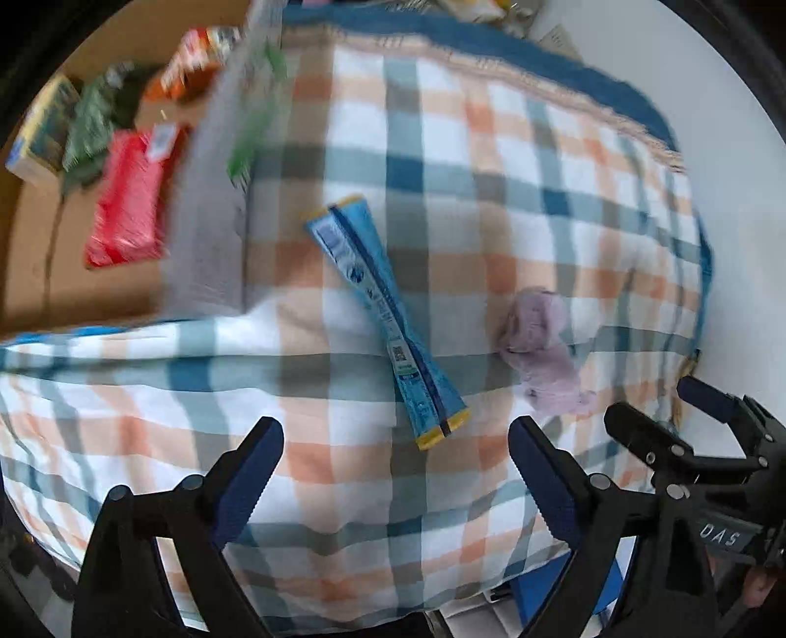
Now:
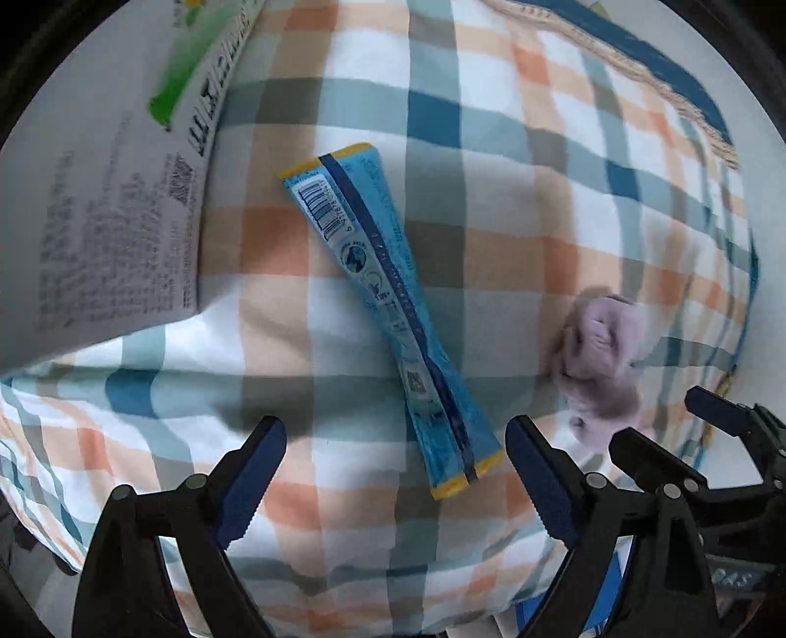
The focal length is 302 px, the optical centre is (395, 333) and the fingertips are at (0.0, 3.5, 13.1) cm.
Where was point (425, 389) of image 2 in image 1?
[405, 358]
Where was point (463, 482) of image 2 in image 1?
[440, 434]
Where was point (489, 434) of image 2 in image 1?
[455, 396]
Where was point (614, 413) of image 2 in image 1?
[554, 380]
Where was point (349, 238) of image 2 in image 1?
[351, 261]
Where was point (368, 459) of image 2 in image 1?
[368, 417]
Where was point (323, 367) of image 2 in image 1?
[335, 348]
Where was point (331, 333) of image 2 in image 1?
[339, 324]
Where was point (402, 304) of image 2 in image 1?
[387, 302]
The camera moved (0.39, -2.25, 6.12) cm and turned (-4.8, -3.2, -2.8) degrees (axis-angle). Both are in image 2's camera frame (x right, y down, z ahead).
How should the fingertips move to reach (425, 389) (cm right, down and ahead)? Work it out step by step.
Same point in image 1: (405, 358)
Lens distortion: small
With the camera's turn undone = (405, 358) rotated by (4.8, 3.2, 2.8) degrees = (421, 334)
Parallax in y = 334 - 389 = -55 px
Pixels from centre = 334 - 333 = 1 px
Depth = (focal length * move down - pixels from centre * move ahead) / parallax = (302 * (-2.25) - 1 * 6.12) / (-55) = (-679.5 - 6.12) / (-55) = -685.62 / (-55) = 12.5 cm
Right of the camera = (x - centre x) * depth / focal length = (425 - 395) * 12.5 / 302 = 1.2 cm
Down from the camera = (y - centre y) * depth / focal length = (389 - 333) * 12.5 / 302 = 2.3 cm
Offset = (right, down, depth) - fingertips = (1.2, 2.3, 12.5) - (0.0, 3.5, 13.1) = (1.2, -1.2, -0.6) cm
Between the fingers? maybe
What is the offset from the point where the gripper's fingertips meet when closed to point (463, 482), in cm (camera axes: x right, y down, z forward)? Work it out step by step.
Same point in image 1: (440, 434)
Lens distortion: too large to triangulate
Depth by eye: about 13.8 cm
Right of the camera: about 3.5 cm
Down from the camera: about 7.6 cm
Offset = (right, down, depth) - fingertips = (3.5, 7.6, 13.8) - (0.0, 3.5, 13.1) = (3.5, 4.1, 0.7) cm
Between the fingers? no
